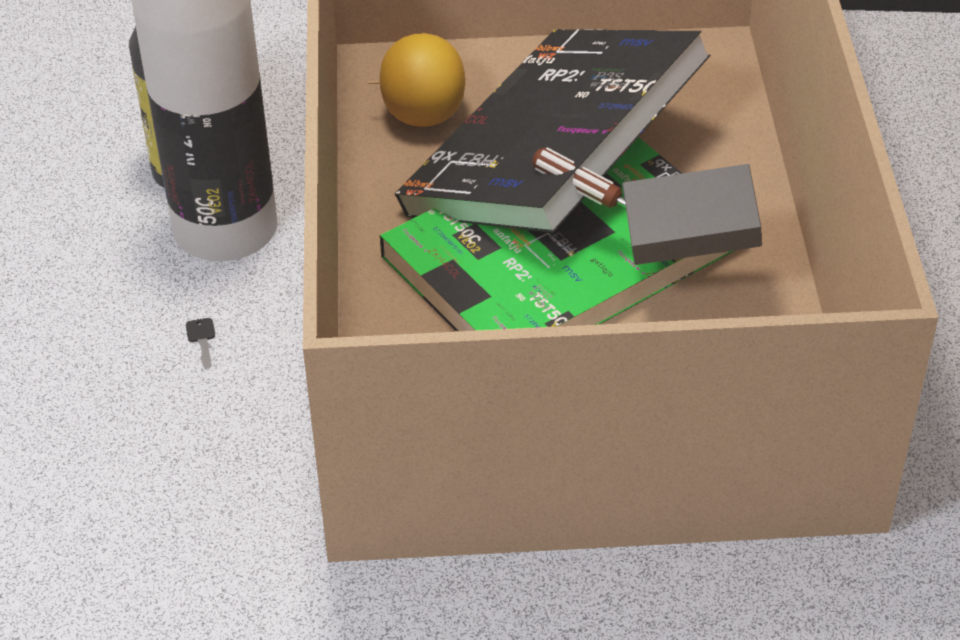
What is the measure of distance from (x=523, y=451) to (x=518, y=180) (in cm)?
31.3

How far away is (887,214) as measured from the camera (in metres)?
1.273

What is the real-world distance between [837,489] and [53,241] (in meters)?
0.681

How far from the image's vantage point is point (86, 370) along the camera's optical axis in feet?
4.817

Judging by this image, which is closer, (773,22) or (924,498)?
(924,498)

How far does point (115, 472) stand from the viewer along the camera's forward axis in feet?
4.581

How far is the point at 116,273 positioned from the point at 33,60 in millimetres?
304

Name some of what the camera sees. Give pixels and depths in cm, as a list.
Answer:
- key [201, 337]: 148.7 cm
- screwdriver [581, 179]: 148.1 cm

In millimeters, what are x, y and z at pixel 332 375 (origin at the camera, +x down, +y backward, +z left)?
(35, -1197, 93)

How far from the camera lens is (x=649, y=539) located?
1.338m

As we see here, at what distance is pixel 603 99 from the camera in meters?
1.552

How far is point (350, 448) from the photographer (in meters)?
1.249

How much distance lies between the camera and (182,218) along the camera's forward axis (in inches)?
60.20

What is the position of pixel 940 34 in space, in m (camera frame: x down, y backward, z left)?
(-0.264, -1.750, -0.426)

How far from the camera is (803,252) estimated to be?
5.071 feet

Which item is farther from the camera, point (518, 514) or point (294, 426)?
point (294, 426)

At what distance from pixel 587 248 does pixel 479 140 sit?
0.143 m

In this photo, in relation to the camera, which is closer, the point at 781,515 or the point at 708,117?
the point at 781,515
